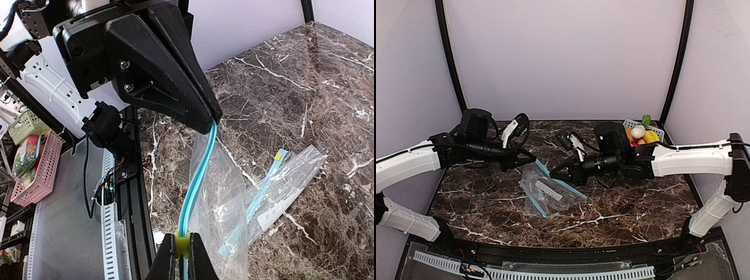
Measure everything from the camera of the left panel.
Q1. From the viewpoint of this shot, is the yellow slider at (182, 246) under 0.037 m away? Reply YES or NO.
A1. NO

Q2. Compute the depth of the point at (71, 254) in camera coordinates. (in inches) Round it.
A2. Around 15 in

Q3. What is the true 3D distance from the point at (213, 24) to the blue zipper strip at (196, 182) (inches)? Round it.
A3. Around 23 in

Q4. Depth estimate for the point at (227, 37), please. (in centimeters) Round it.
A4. Around 57 cm

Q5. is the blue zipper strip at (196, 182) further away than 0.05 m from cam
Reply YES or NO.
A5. YES

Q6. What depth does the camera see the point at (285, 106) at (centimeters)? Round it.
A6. Around 37 cm

